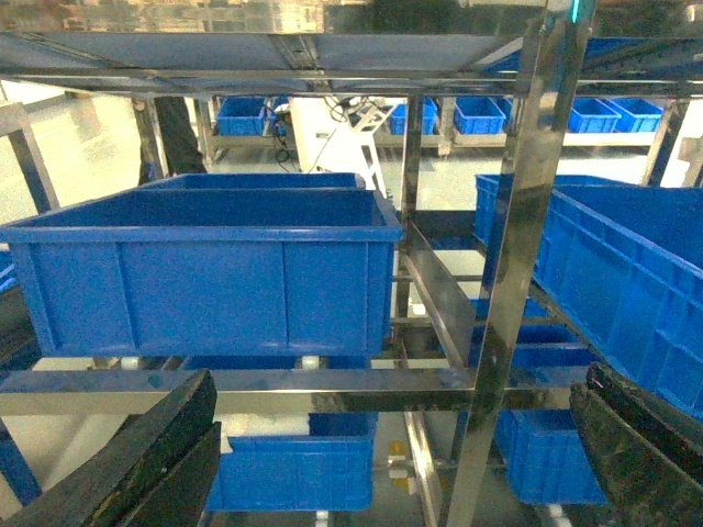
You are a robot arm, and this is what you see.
Query: the depth at the shelf at column 516, row 275? (Unit: mm) Leave out the unit.
Result: 440
Query: does the spot at pixel column 650, row 483 sit closer to the lens than the spot at pixel column 224, row 339 does
Result: yes
Query: How far is the shelf at column 516, row 275 from the spot at pixel column 46, row 48? (Unit: mm) Leave out the unit.
Result: 529
Query: depth of the spot at pixel column 46, row 48
(Unit: mm) Leave out the unit.
Result: 455
